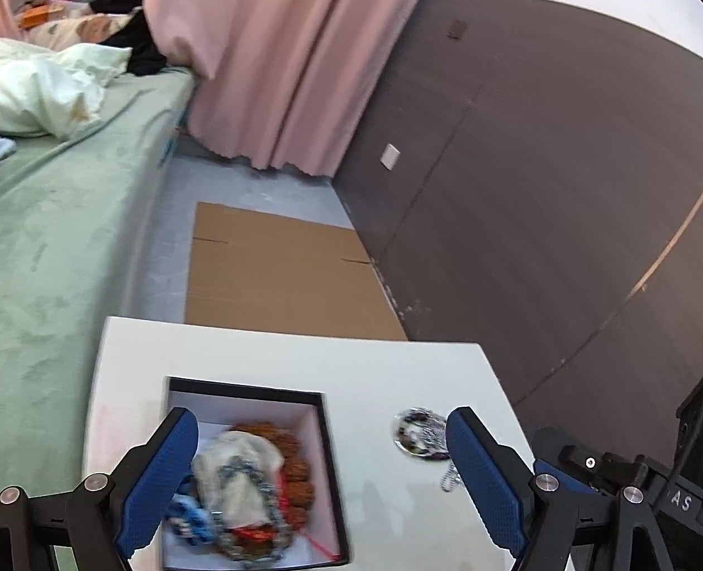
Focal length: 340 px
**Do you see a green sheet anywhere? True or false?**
true

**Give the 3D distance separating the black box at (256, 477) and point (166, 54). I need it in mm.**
about 1339 mm

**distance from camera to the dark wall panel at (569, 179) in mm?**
about 657 mm

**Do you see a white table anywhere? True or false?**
true

